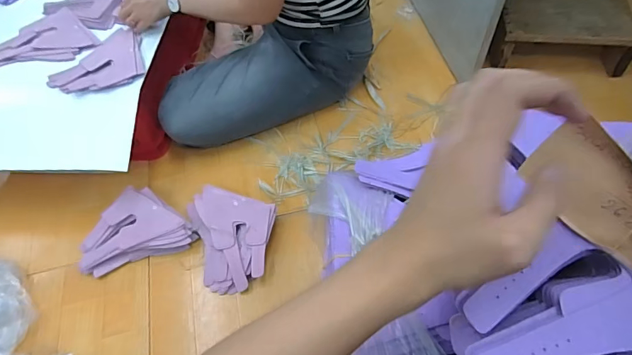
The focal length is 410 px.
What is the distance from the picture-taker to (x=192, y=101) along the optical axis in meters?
0.838

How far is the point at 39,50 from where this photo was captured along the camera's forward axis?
885mm

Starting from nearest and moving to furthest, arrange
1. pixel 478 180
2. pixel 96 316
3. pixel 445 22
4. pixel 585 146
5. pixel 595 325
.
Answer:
pixel 478 180 < pixel 595 325 < pixel 585 146 < pixel 96 316 < pixel 445 22

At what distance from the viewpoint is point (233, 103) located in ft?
2.871

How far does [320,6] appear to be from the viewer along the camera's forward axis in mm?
818

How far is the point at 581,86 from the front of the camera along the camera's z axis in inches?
42.47

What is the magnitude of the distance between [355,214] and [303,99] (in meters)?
0.568

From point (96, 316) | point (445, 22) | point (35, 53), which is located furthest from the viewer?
point (445, 22)

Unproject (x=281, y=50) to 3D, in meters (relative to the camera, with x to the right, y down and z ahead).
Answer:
(-0.076, -0.275, 0.883)

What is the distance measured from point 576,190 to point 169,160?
2.770 ft

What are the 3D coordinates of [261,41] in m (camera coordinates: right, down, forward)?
(-0.124, -0.309, 0.929)

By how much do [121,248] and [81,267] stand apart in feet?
0.302

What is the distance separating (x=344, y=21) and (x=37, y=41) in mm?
675

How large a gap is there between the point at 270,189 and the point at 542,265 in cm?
63.6

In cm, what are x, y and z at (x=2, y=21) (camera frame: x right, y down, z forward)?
(-72.5, -36.1, 94.3)

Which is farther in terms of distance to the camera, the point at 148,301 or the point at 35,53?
the point at 35,53

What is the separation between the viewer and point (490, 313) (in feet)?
0.961

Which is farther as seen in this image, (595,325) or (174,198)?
(174,198)

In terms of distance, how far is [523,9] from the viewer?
3.460ft

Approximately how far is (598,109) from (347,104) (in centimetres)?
67.3

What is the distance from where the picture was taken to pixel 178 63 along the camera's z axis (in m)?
1.060

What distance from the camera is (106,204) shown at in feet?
2.866

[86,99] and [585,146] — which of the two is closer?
[585,146]
